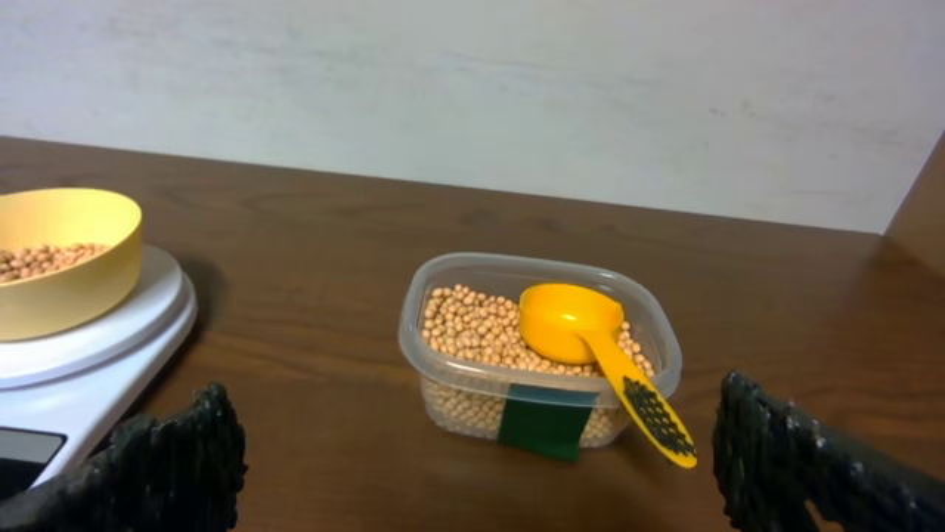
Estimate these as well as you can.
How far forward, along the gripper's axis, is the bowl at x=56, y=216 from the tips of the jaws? Roughly 23.1 centimeters.
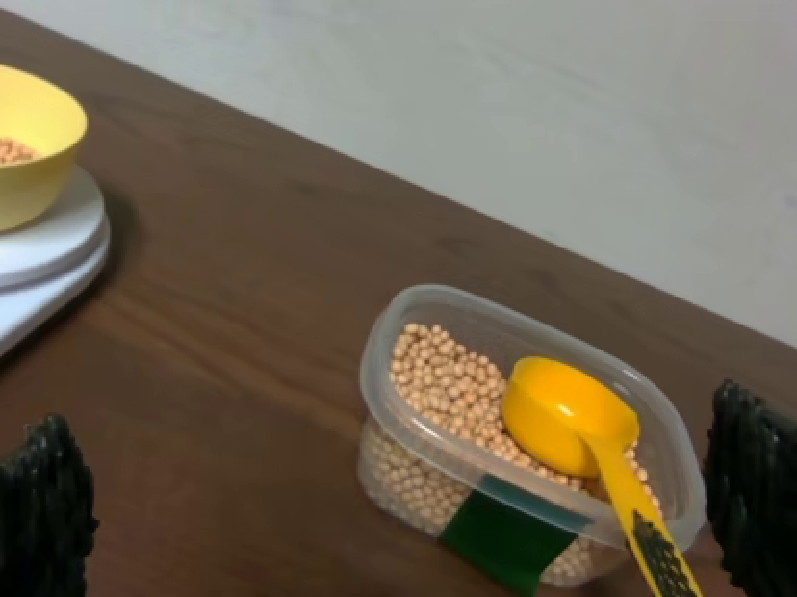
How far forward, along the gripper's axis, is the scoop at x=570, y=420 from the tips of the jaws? Roughly 15.9 centimeters.
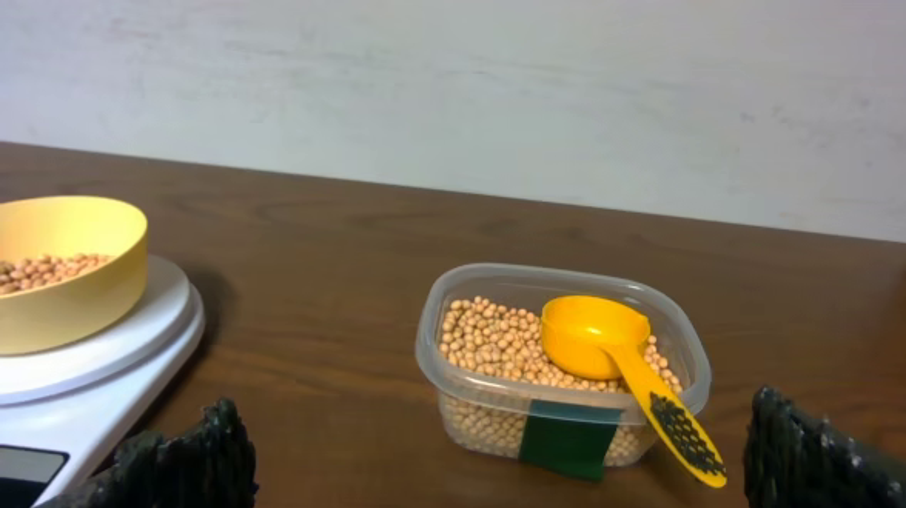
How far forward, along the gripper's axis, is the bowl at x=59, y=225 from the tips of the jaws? Roughly 23.1 centimeters.
